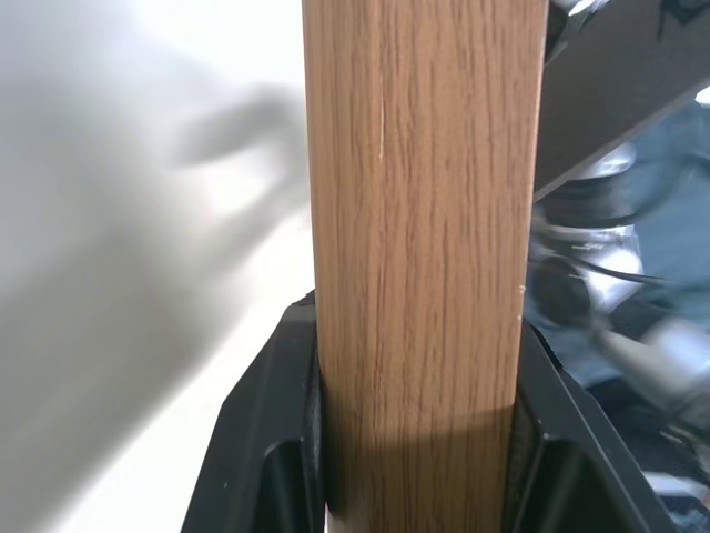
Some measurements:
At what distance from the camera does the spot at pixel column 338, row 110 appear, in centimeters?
I'd estimate 5.7 cm.
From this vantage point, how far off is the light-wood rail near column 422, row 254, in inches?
Somewhere near 2.3 in.
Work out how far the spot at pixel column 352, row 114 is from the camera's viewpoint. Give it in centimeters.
5.6 cm or so.
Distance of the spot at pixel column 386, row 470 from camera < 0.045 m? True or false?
false
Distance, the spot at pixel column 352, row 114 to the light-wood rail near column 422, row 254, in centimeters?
Straight line: 2.0 cm.
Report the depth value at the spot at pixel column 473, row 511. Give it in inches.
The depth is 2.5 in.
